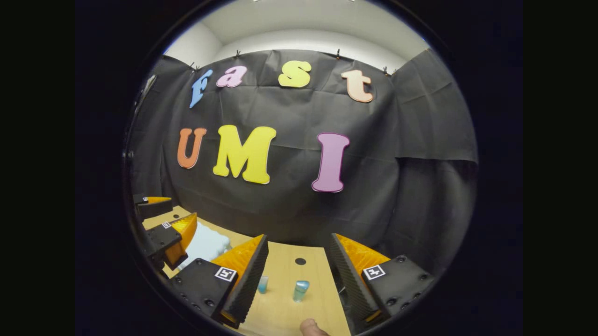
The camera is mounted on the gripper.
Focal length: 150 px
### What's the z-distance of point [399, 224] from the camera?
28.9 inches

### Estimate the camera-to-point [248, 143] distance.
29.5 inches

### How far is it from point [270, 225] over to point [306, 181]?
13.5 inches

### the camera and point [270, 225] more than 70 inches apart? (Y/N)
N

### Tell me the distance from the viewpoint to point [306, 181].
29.5 inches

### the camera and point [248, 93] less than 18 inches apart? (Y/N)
N

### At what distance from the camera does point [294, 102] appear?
27.9 inches

